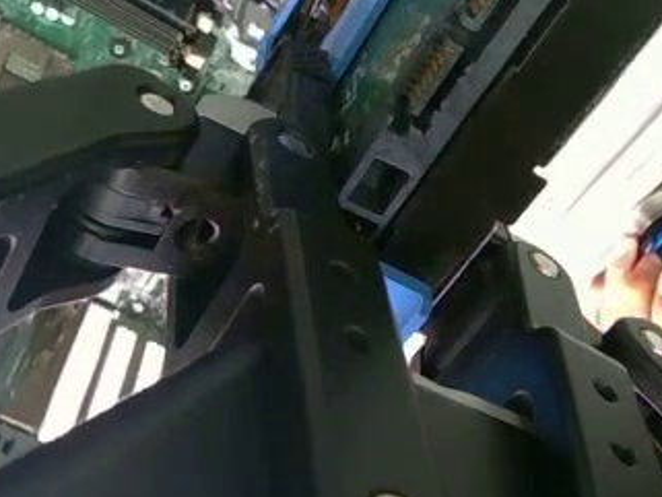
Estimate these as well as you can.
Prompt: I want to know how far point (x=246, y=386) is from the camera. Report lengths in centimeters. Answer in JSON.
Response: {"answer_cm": 8.1}

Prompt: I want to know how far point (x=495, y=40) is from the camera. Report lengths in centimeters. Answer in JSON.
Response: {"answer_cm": 10.7}

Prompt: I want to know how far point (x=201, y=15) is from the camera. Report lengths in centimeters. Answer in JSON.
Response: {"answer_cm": 38.6}

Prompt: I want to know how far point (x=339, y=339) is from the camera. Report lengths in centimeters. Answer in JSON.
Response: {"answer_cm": 8.1}

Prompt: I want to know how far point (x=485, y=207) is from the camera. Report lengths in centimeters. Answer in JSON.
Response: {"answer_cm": 12.2}

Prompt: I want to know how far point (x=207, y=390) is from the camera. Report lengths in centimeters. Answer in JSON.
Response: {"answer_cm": 7.8}

